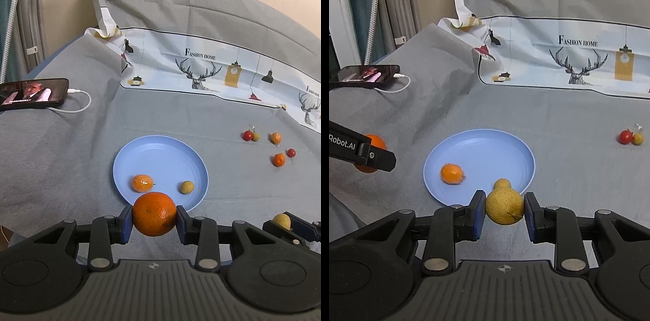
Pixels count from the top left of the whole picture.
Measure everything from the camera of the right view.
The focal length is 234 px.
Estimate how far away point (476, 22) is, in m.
0.62
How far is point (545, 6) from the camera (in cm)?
63.7
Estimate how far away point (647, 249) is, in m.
0.06
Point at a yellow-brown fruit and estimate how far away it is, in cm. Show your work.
Position in the image: (504, 206)
Endpoints: (504, 187), (504, 225)
Size in pixels = 225 - 187 = 38 px
Actual size ≈ 2.3 cm
Depth = focal length × actual size / size in pixels = 234 × 2.3 / 38 = 14.2 cm
